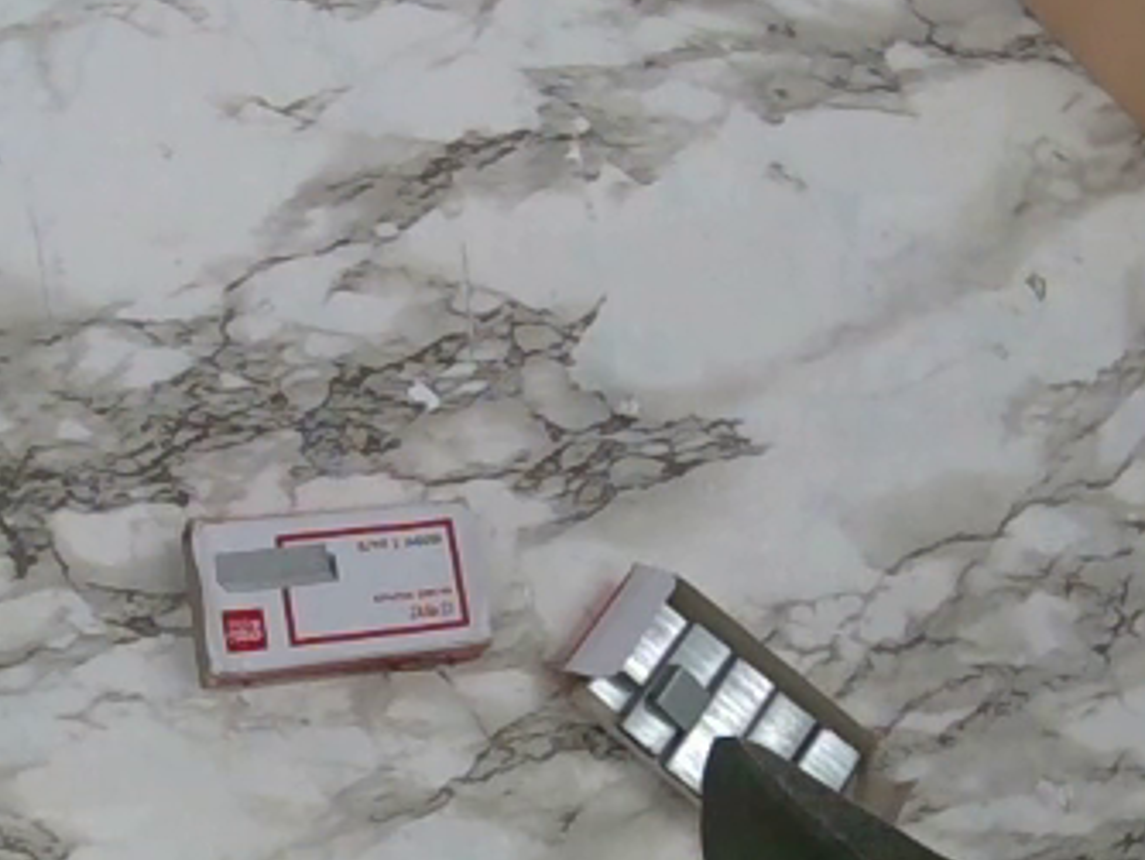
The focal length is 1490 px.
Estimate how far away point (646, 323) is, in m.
0.397
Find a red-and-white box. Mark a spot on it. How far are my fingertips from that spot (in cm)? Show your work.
Where the fingertips would meet: pixel (287, 774), depth ≈ 14.9 cm
Red-and-white box: pixel (330, 587), depth ≈ 34.8 cm
Forward = object depth - fingertip depth = 34.8 - 14.9 = 19.9 cm
Right of the fingertips ≈ 0.0 cm
Down from the fingertips ≈ -1.9 cm
Total distance = √(forward² + right² + down²) = √(19.9² + 0.0² + (-1.9)²) = 20.0 cm
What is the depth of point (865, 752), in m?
0.372
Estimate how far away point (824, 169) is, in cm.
41.9
